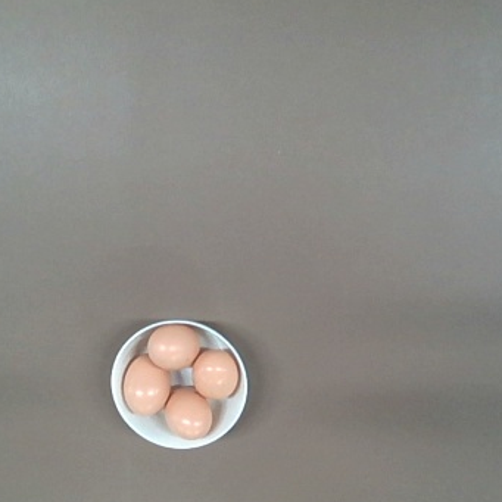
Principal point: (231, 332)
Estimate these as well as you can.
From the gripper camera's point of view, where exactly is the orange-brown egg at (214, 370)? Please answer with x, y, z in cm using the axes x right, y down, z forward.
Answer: [-1.5, 3.3, 49.2]
